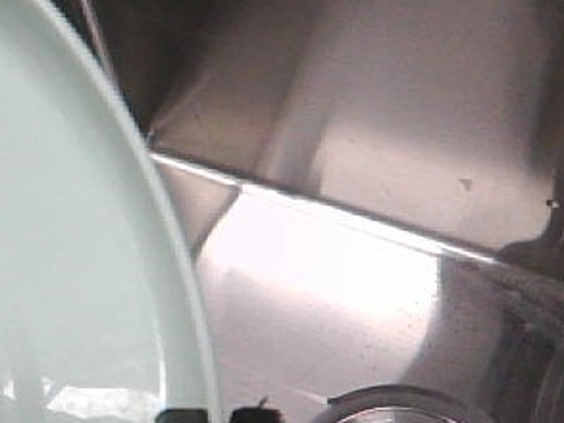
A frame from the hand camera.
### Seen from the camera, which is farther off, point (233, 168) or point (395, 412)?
Point (233, 168)

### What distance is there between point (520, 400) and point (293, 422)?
0.126 m

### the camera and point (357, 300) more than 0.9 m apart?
No

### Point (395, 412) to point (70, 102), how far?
0.414 m

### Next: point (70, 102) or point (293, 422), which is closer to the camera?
Point (70, 102)

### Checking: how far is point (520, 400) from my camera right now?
0.532 m

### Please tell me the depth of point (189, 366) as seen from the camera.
0.138 m

